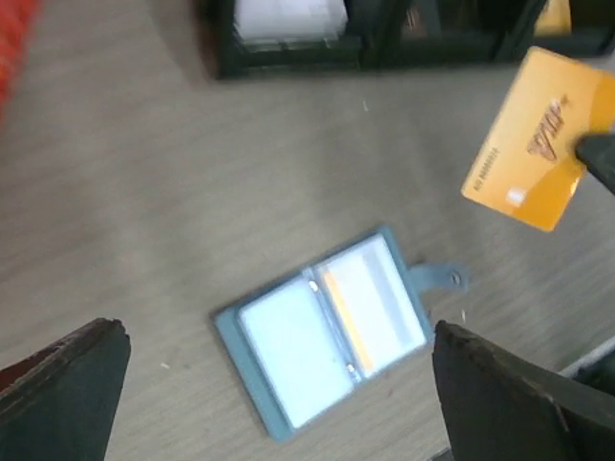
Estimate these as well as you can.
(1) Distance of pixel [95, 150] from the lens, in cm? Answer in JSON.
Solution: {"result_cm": 35.0}
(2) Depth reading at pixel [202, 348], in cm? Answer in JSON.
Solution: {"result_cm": 36.9}
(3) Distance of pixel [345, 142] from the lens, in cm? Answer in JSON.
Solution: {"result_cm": 42.0}
